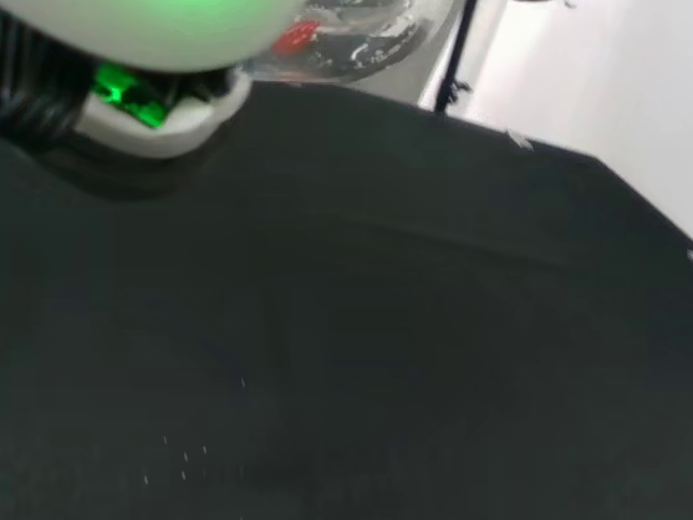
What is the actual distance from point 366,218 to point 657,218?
385 mm

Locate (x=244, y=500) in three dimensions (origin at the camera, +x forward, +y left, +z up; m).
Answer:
(0.284, 0.038, -0.090)

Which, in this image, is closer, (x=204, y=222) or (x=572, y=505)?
(x=572, y=505)

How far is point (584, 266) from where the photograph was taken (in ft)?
1.971

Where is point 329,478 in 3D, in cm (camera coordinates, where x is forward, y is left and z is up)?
(30.9, 0.7, -8.9)

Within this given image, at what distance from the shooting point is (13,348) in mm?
309

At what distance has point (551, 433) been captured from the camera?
1.284 ft

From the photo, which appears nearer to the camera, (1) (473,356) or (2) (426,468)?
(2) (426,468)

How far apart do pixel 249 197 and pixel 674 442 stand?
0.963ft

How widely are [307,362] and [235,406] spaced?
0.054 meters

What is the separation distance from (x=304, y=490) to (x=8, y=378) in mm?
123

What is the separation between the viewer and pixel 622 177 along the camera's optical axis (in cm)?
89.1

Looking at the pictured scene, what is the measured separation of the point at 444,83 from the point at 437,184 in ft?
1.442

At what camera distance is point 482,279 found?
1.700 feet

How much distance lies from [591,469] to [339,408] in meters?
0.131

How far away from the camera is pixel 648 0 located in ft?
2.917

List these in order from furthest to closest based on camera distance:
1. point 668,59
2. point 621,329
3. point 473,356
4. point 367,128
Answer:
point 668,59 → point 367,128 → point 621,329 → point 473,356

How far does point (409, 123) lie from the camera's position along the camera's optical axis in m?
0.765

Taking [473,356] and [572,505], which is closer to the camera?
[572,505]

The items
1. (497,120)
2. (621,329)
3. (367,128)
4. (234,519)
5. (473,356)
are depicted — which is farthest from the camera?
(497,120)

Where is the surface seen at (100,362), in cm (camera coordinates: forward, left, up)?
(32.0, 10.4, -4.3)

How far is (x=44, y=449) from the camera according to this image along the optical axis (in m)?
0.272

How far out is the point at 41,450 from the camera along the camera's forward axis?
272 millimetres
